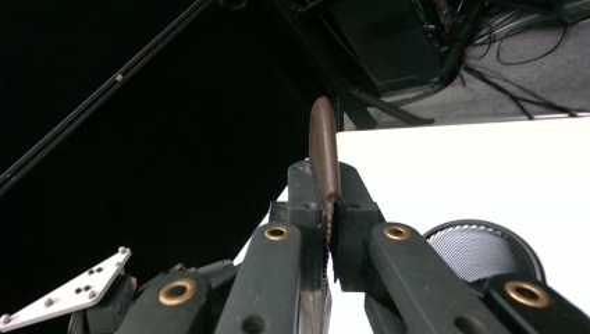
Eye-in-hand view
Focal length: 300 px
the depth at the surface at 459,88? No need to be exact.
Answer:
57 in.
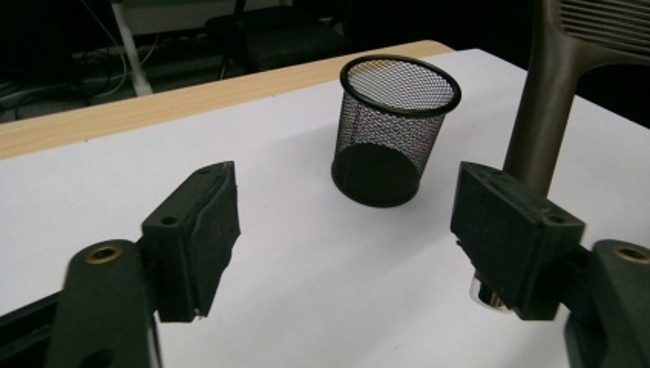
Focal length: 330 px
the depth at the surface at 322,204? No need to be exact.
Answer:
11 in.
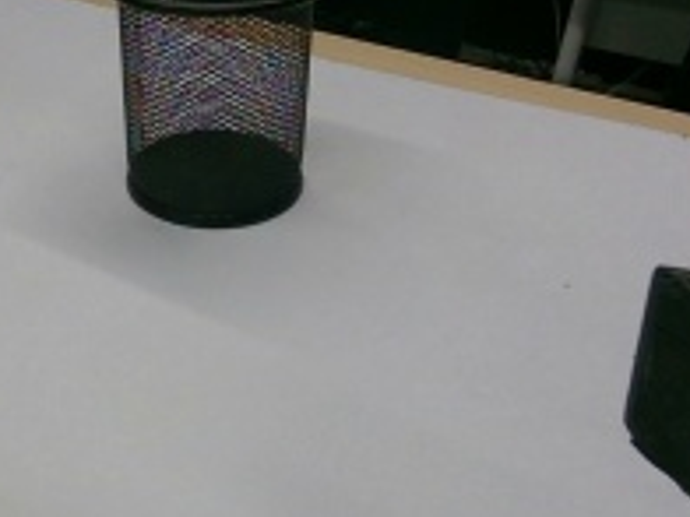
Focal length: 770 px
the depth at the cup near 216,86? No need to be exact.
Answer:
11 in.
